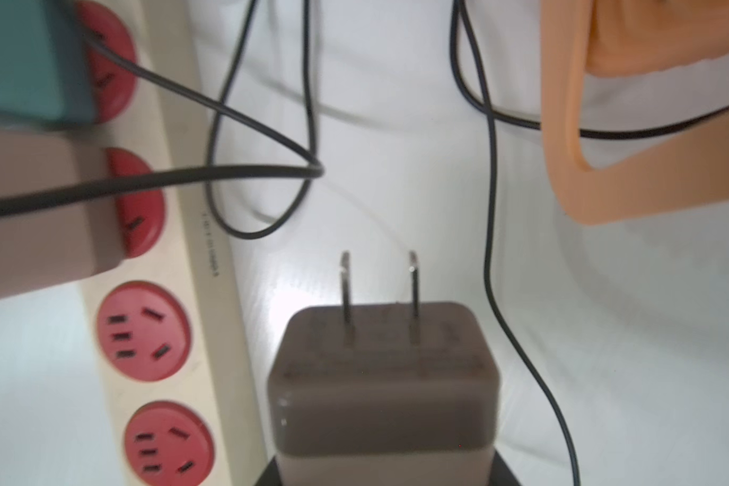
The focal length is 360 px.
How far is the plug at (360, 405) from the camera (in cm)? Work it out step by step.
Real size ≈ 3.9 cm
Edges: (269, 405), (497, 405)
Size in pixels = 497 - 269 = 228 px
Distance from the camera = focal length * real size / size in pixels = 360 * 3.9 / 228 = 6.2 cm
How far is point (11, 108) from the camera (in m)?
0.094
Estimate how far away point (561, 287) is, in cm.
15.4
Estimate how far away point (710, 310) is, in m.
0.152
